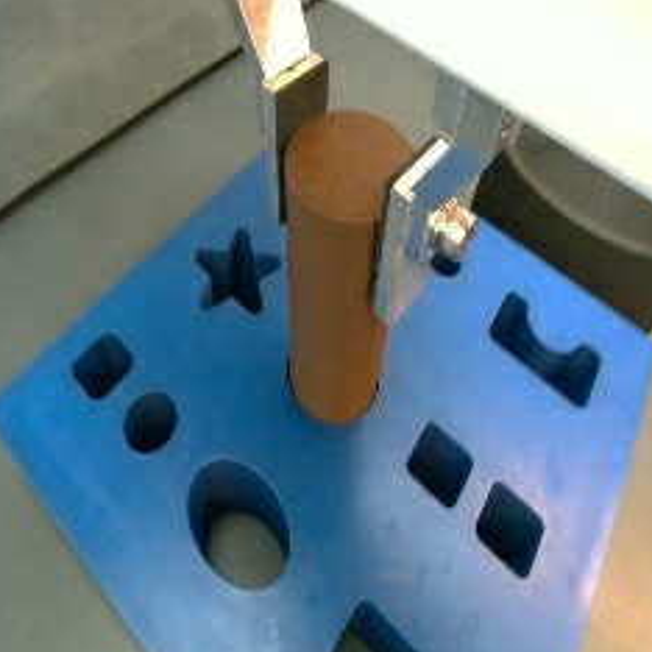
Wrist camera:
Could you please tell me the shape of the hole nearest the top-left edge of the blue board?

It is shaped like a five-pointed star.

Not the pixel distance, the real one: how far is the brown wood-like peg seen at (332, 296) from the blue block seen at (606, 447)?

About 0.145m.

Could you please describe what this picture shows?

A gripper holds a brown cylindrical peg at a hole in a blue board that has several other holes of various shapes, on a grey surface.

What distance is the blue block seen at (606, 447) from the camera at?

About 0.197m.

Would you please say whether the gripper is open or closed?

The gripper is closed around an object, with its fingers held apart by it.

